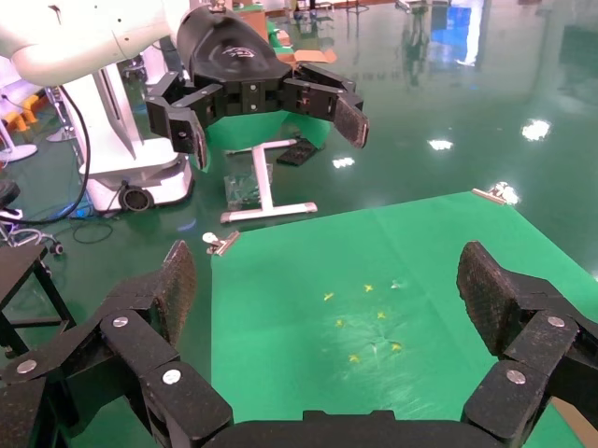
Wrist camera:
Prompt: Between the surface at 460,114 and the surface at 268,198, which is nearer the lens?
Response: the surface at 268,198

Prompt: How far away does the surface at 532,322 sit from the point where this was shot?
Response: 0.3 feet

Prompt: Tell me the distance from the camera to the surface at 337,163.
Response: 7.7 feet

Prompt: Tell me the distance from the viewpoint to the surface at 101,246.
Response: 6.8 feet

